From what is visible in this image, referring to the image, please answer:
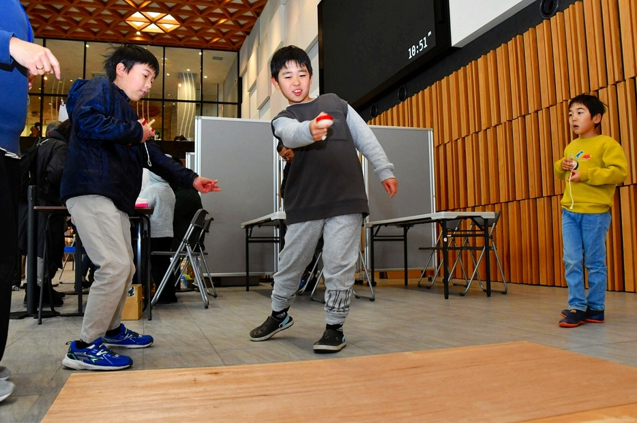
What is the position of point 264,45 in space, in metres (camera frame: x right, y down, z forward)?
(-1.36, -4.23, 12.51)

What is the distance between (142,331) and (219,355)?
906mm

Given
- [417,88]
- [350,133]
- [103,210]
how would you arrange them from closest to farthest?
[103,210]
[350,133]
[417,88]

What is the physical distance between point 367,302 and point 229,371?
267 cm

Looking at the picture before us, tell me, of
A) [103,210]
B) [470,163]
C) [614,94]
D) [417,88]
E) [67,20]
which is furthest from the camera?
[67,20]

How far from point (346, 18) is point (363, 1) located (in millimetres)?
606

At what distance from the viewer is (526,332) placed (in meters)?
2.48

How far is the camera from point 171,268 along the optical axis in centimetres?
379

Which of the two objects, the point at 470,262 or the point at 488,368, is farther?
the point at 470,262

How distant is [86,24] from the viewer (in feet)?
43.9

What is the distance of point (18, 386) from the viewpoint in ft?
5.31

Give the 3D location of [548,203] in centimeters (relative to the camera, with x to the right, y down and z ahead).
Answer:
(232, -8, 495)

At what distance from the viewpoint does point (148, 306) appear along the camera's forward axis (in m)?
3.26

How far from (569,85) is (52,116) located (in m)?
14.7

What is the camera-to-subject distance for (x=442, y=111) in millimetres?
6516

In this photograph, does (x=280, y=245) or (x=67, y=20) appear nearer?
(x=280, y=245)

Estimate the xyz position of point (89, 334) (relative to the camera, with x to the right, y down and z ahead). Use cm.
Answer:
(-88, 47, 189)

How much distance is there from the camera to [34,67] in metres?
1.34

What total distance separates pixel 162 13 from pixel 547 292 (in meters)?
11.8

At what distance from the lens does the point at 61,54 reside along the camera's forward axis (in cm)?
1469

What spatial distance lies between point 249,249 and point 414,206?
2.12 metres

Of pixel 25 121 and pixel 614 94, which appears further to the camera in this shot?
pixel 614 94

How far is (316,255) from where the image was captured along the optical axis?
4652 mm
